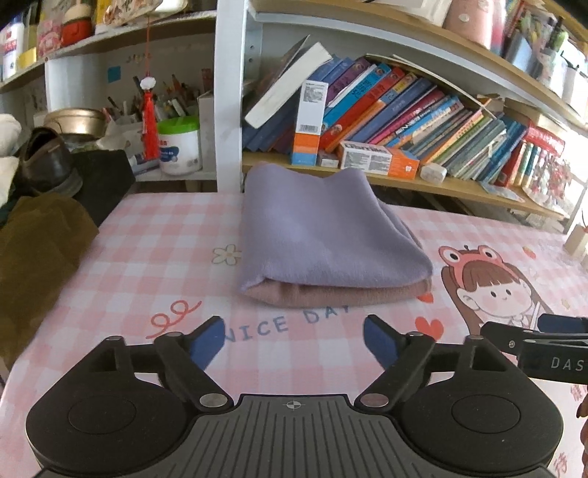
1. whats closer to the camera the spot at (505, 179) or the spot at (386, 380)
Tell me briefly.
The spot at (386, 380), by the look of it.
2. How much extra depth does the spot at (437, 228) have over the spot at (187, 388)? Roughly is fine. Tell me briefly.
Around 14 inches deeper.
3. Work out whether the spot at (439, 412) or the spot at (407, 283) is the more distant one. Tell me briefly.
The farther one is the spot at (407, 283).
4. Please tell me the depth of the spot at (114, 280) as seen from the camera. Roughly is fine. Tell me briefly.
Looks like 10 inches.
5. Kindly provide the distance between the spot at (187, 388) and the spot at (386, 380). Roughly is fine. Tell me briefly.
Close to 2 inches.
